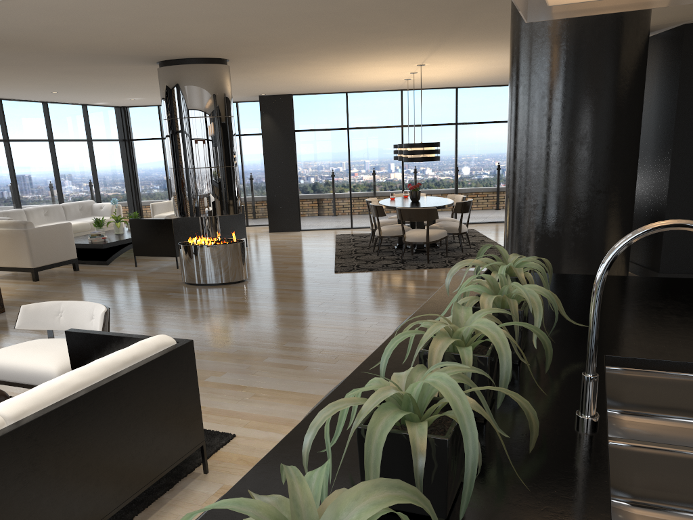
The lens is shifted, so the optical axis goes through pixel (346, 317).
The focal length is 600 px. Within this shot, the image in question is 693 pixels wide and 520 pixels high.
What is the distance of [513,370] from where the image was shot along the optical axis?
154 cm

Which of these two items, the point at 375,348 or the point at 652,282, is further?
the point at 375,348

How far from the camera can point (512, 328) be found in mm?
1570

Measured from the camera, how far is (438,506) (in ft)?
3.04

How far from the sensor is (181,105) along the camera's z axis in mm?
7163

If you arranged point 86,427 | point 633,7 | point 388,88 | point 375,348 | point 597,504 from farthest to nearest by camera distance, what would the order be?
point 388,88
point 375,348
point 86,427
point 633,7
point 597,504

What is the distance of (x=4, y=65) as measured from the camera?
6.95m

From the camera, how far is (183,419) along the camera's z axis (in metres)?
2.97

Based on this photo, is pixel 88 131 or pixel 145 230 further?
pixel 88 131

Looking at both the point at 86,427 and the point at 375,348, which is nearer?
the point at 86,427

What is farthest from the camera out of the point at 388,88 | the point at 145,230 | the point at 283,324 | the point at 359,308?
the point at 388,88

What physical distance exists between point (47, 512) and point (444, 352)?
1784mm

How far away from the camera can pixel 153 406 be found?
9.01 feet

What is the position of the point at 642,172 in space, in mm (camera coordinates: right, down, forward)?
(3540, -1724, 7143)

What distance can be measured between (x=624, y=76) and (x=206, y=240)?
5.50 m

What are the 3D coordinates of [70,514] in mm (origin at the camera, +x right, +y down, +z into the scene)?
(-1077, 772, 2334)

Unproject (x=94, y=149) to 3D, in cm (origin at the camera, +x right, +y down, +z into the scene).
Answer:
(-530, -353, 1255)

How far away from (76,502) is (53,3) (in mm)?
3731

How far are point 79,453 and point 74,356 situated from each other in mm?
1070

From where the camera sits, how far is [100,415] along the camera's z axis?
245 cm

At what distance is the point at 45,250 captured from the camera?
862cm

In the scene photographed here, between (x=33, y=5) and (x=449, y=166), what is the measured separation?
9186mm

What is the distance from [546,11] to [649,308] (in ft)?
3.59
